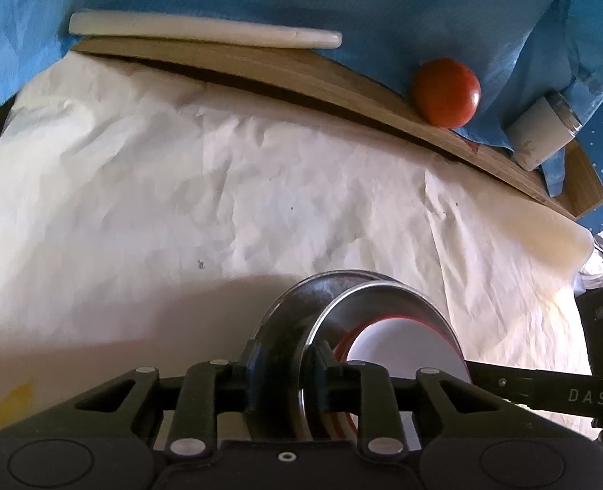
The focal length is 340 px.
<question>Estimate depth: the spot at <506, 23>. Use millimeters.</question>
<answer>Close to 219 millimeters.</answer>
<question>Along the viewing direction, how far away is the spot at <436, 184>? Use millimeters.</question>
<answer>Its depth is about 362 millimeters.</answer>
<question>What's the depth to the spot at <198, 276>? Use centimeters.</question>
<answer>Approximately 21.0 centimeters.</answer>
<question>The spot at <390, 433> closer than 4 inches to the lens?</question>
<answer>Yes.</answer>
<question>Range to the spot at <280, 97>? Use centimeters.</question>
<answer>The camera is 30.5 centimeters from the spot at <280, 97>.</answer>
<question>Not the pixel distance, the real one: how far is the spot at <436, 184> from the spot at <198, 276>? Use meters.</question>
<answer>I get 0.283 meters.</answer>
